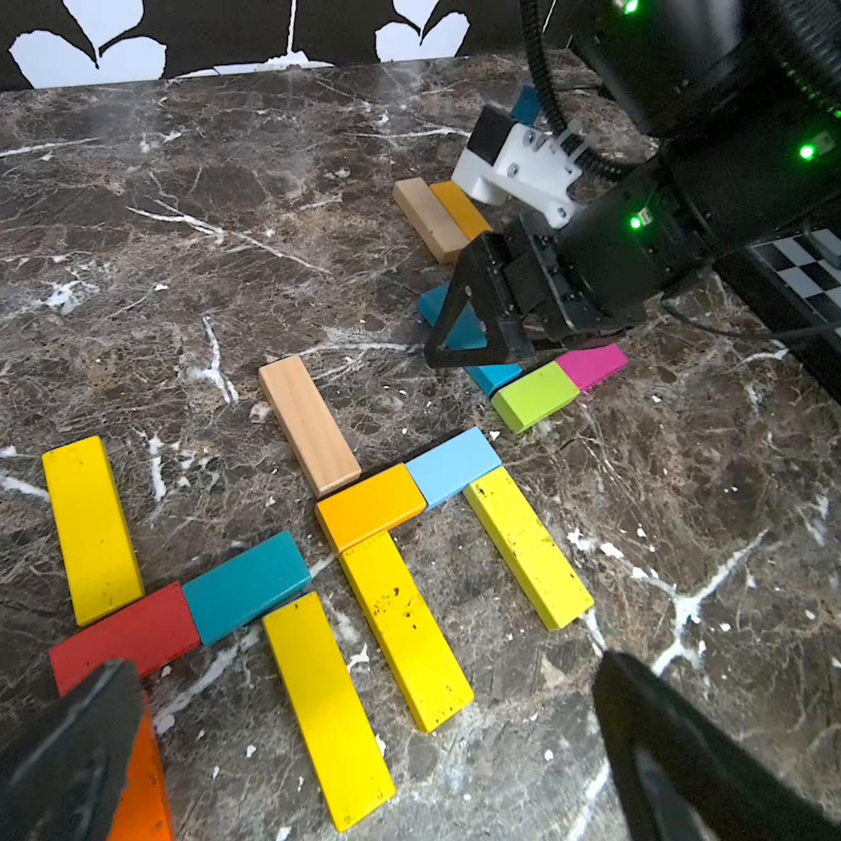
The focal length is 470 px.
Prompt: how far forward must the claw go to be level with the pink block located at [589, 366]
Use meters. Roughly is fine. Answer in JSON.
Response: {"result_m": 0.27}

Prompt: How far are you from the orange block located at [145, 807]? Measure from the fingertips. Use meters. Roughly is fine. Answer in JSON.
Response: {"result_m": 0.17}

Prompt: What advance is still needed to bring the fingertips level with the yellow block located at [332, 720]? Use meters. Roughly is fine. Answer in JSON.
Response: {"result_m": 0.07}

